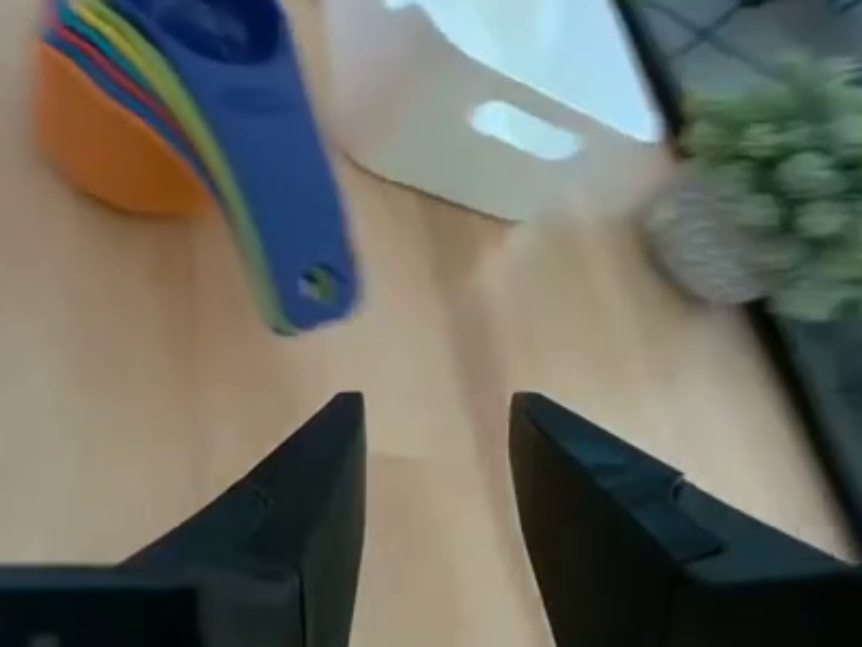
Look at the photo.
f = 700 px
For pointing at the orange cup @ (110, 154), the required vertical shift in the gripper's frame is up.
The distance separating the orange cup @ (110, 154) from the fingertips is 16.5 centimeters.
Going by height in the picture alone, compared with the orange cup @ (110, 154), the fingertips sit lower.
